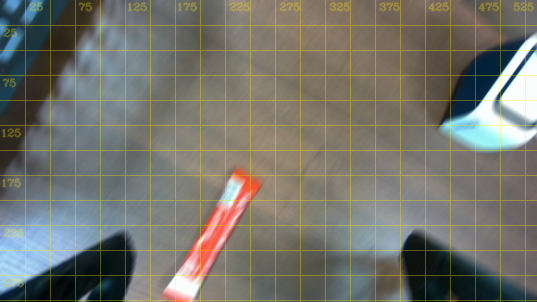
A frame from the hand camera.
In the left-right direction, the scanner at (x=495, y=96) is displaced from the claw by 26 cm to the right.
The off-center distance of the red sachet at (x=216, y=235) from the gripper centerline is 6 cm to the left.
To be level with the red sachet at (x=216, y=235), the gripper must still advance 16 cm.
